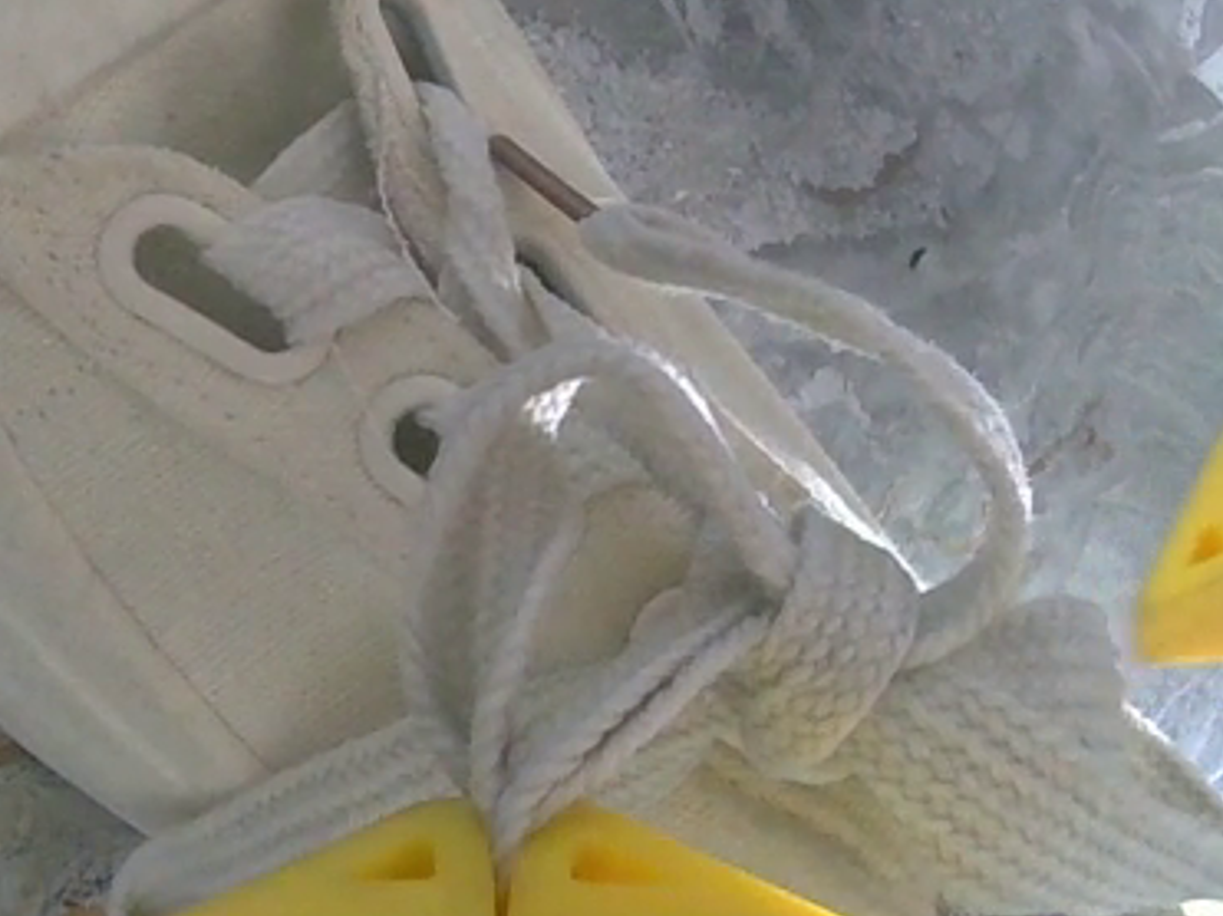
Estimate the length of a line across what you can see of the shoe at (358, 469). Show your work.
Real span ≈ 9.2 cm
Endpoints: (72, 783), (615, 189)
Span in pixels = sqrt((615 - 72)^2 + (783 - 189)^2) = 805 px
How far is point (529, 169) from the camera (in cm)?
14.4
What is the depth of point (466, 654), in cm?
9.2
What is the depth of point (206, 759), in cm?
13.0
